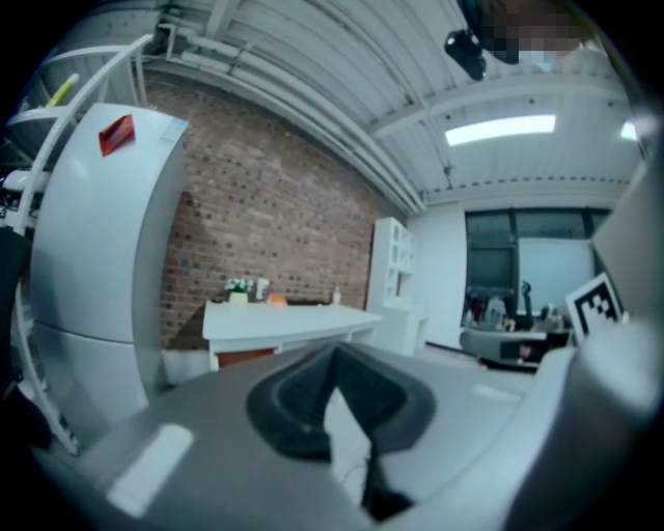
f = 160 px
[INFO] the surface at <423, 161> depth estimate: 1.81 m
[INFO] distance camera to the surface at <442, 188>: 2.28 m
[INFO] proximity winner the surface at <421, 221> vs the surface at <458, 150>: The surface at <458, 150>
